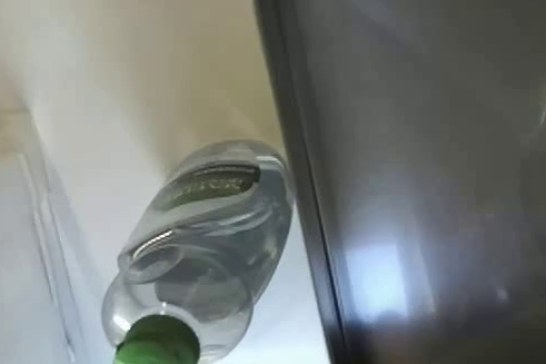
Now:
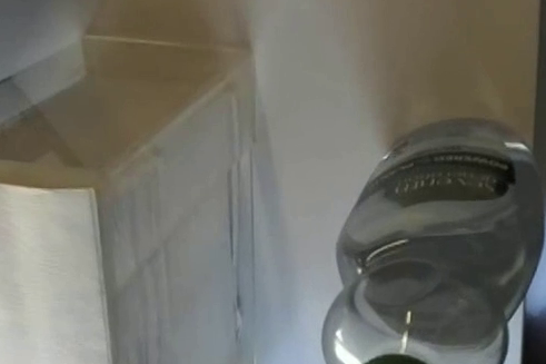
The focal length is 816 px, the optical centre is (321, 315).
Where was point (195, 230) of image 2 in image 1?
[1, 272]
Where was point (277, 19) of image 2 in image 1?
[47, 83]
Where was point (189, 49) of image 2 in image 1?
out of view
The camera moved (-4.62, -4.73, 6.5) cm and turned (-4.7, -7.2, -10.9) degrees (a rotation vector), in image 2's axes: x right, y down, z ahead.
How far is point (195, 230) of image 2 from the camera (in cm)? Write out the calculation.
Same point in image 1: (1, 272)
Lens distortion: small
With the camera's turn undone = (1, 272) rotated by (4.7, 7.2, 10.9) degrees = (131, 159)
Parallax in y = 159 - 230 = -71 px
Pixels from centre = 159 - 315 = -156 px
Depth = (focal length * move down - pixels from centre * move ahead) / parallax = (816 * (-4.73) - (-156) * 6.5) / (-71) = (-3859.68 - (-1014)) / (-71) = -2845.68 / (-71) = 40.1 cm
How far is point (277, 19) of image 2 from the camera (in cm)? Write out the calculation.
Same point in image 1: (47, 83)
Lens distortion: small
With the camera's turn undone = (47, 83) rotated by (4.7, 7.2, 10.9) degrees = (205, -21)
Parallax in x = 205 - 277 = -72 px
Pixels from centre = 205 - 321 = -116 px
Depth = (focal length * move right - pixels from centre * move ahead) / parallax = (816 * (-4.62) - (-116) * 6.5) / (-72) = (-3769.92 - (-754)) / (-72) = -3015.92 / (-72) = 41.9 cm
